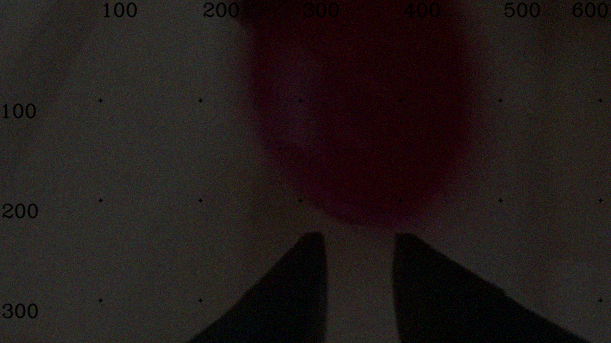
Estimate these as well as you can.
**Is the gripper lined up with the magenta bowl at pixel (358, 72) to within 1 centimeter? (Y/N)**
N

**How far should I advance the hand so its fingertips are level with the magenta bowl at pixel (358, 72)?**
8.2 centimeters

